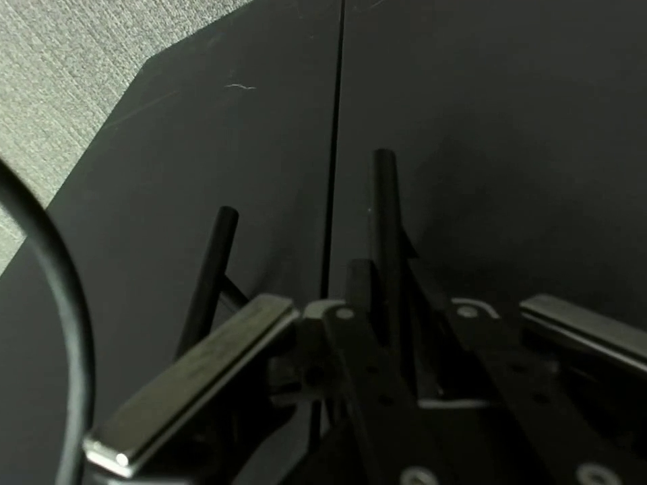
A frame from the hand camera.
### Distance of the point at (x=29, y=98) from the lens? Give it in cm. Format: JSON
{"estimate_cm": 88.3}

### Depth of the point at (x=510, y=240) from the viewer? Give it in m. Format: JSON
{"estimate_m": 0.201}

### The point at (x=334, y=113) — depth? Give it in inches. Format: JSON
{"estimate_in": 13.8}

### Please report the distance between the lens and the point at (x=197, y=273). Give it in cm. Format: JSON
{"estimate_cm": 28.7}

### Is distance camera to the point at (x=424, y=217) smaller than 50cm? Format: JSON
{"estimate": true}

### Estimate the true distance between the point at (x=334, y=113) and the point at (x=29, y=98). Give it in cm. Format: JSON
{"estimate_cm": 78.1}

